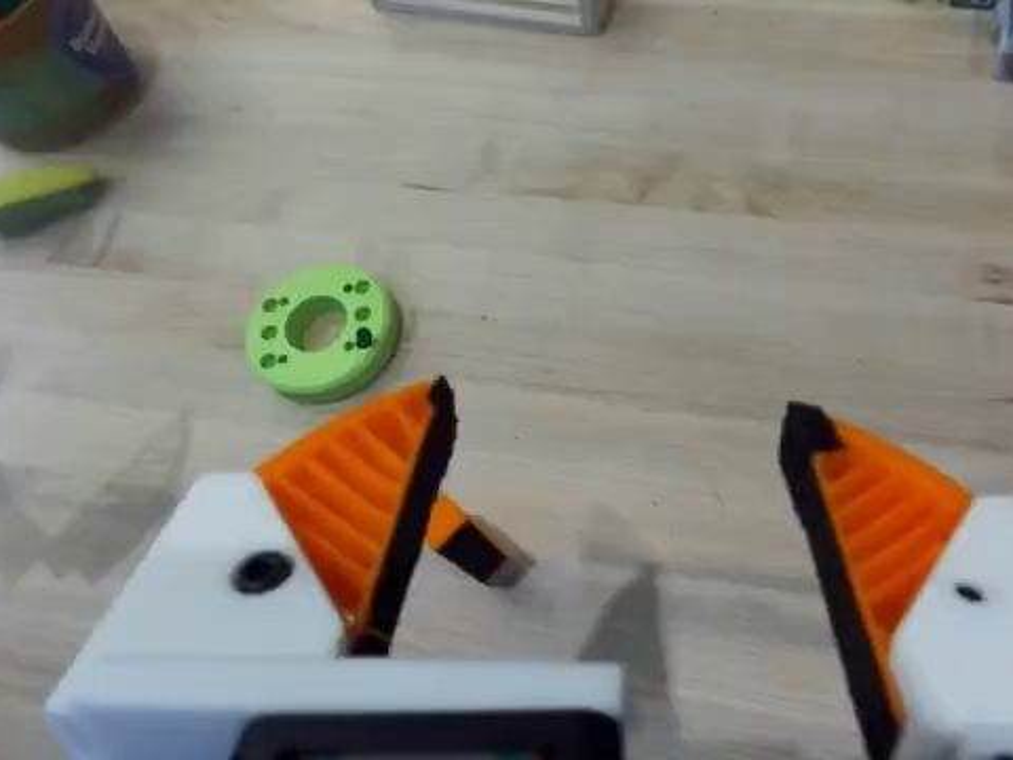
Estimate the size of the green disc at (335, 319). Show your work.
Actual span ≈ 8.5 cm
Edges: (270, 384), (375, 280)
Span in the image = √((375 − 270)² + (384 − 280)²) = 148 px
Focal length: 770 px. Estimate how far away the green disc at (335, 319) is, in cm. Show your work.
Distance = focal length × actual span / span in the image = 770 × 8.5 / 148 = 44.2 cm
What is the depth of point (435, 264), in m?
0.491
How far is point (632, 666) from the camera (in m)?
0.377
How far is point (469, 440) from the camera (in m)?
0.437
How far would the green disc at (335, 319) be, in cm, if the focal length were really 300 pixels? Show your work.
Distance = focal length × actual span / span in the image = 300 × 8.5 / 148 = 17.2 cm
